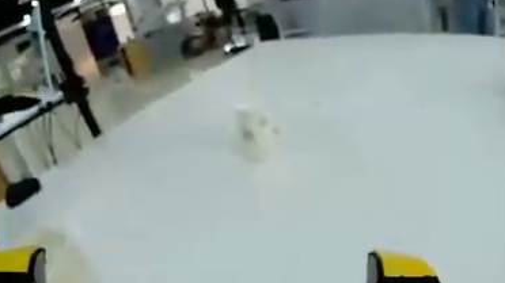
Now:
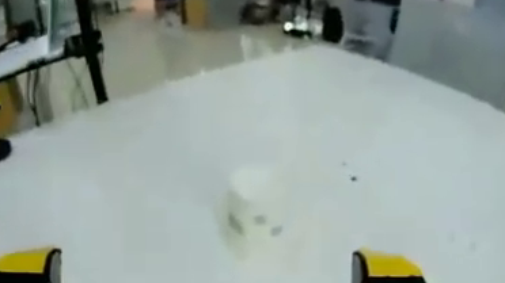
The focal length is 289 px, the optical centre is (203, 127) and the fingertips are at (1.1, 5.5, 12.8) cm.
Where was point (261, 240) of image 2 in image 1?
[268, 139]
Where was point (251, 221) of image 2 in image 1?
[258, 124]
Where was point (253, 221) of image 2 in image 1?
[258, 124]
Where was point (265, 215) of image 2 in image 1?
[266, 118]
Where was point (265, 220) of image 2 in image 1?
[266, 121]
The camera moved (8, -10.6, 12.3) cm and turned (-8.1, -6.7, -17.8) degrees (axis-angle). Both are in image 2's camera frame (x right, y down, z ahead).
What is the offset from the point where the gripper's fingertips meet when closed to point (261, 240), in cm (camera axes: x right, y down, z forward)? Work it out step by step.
In image 1: (268, 139)
Lens distortion: small
Without the rotation = (268, 139) rotated by (8.1, 6.7, 17.8) degrees = (303, 124)
Disparity in y = 124 - 240 = -116 px
Pixels from centre = 124 - 127 = -3 px
Depth = (focal length * move down - pixels from centre * move ahead) / disparity = (289 * (-10.6) - (-3) * 12.3) / (-116) = (-3063.4 - (-36.9)) / (-116) = -3026.5 / (-116) = 26.1 cm
Right of the camera ≈ 5.6 cm
Down from the camera ≈ 10.9 cm
Offset = (right, down, depth) - fingertips = (5.6, 10.9, 26.1) - (1.1, 5.5, 12.8) = (4.5, 5.4, 13.3) cm
Between the fingers? no
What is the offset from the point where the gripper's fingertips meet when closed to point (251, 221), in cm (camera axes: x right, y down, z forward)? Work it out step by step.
In image 1: (258, 124)
Lens distortion: small
Without the rotation = (258, 124) rotated by (8.1, 6.7, 17.8) degrees = (299, 106)
Disparity in y = 106 - 221 = -115 px
Pixels from centre = 106 - 127 = -21 px
Depth = (focal length * move down - pixels from centre * move ahead) / disparity = (289 * (-10.6) - (-21) * 12.3) / (-115) = (-3063.4 - (-258.3)) / (-115) = -2805.1 / (-115) = 24.4 cm
Right of the camera ≈ 4.3 cm
Down from the camera ≈ 8.3 cm
Offset = (right, down, depth) - fingertips = (4.3, 8.3, 24.4) - (1.1, 5.5, 12.8) = (3.2, 2.8, 11.6) cm
Between the fingers? no
